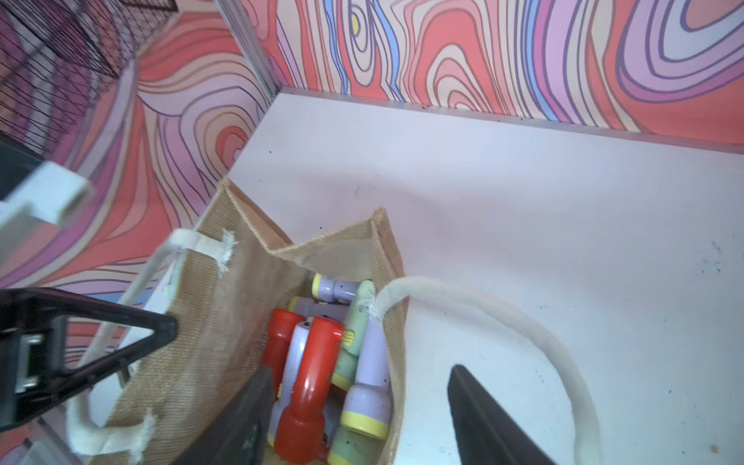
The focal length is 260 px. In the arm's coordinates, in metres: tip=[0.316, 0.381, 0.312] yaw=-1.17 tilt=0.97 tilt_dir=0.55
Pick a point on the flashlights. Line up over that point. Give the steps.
Flashlights: pixel (309, 383)
Going straight down, the gripper lands at: (391, 381)
Gap right in the picture: about -0.094 m
Gap up in the picture: about -0.001 m
Picture right, in the arm's axes = (cos(yaw), sin(yaw)) = (cos(-1.17), sin(-1.17)) = (0.390, -0.921)
Picture up, in the arm's axes = (-sin(yaw), cos(yaw)) = (0.921, 0.390)
Move = gap right * picture right + gap up * picture up = -0.094 * (0.390, -0.921) + (-0.001) * (0.921, 0.390) = (-0.038, 0.086) m
Target = tip + move = (0.316, 0.381) + (-0.038, 0.086) = (0.278, 0.467) m
Distance to move = sqrt((-0.038)^2 + 0.086^2) = 0.094 m
Lined up to begin with (within 0.02 m)? 0.094 >= 0.02, so no
